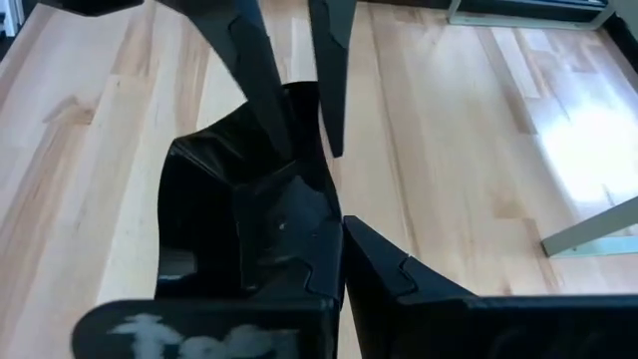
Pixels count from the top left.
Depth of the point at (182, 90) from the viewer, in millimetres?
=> 312 mm
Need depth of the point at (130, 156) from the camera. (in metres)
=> 0.271 m
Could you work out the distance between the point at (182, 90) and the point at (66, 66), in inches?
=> 4.5 in
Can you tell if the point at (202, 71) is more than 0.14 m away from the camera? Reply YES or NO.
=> YES
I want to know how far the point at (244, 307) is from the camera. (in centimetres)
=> 3.5 cm
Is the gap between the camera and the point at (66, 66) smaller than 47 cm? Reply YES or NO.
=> YES
